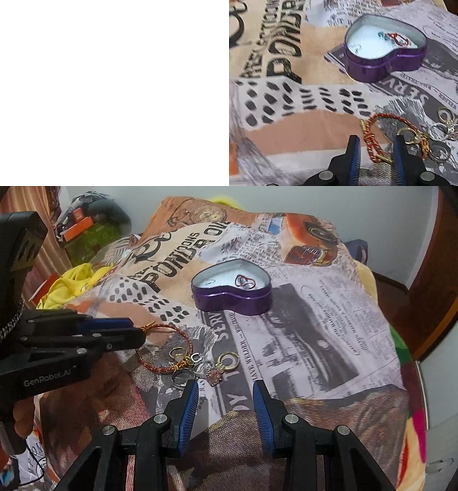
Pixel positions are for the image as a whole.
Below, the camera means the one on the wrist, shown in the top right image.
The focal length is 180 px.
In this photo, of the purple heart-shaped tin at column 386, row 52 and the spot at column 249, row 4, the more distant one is the spot at column 249, row 4.
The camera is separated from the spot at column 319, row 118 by 144 millimetres.
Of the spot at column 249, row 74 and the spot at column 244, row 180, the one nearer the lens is the spot at column 244, row 180.
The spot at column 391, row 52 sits 185 millimetres from the camera.
